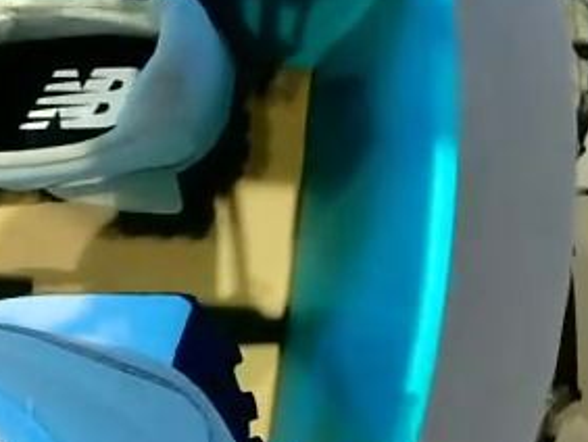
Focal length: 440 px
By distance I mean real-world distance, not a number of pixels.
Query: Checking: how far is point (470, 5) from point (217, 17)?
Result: Close to 208 mm.
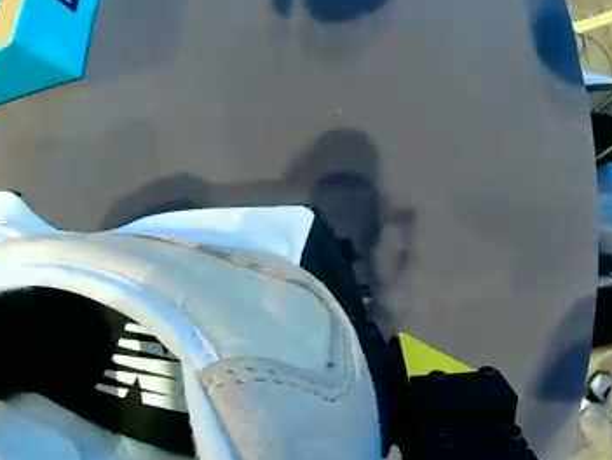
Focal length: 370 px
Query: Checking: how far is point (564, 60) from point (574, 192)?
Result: Close to 170 mm.
